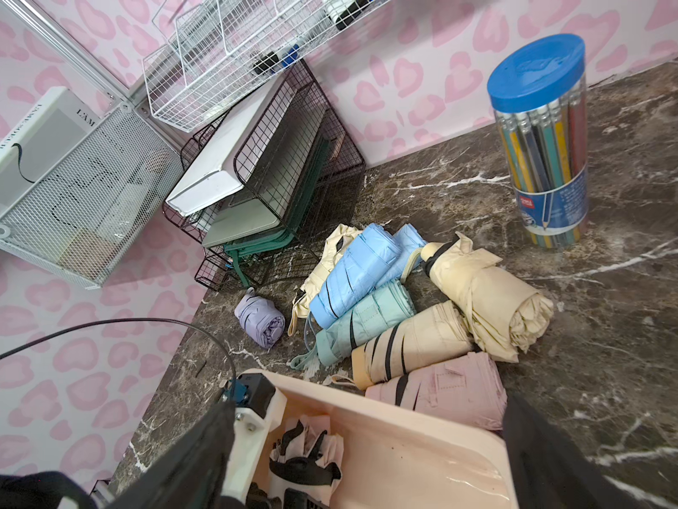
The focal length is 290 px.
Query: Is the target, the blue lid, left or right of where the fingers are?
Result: Right.
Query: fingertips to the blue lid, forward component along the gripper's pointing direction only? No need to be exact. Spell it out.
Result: Twenty centimetres.
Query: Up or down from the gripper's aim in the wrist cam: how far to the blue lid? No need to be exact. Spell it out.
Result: Eleven centimetres up.
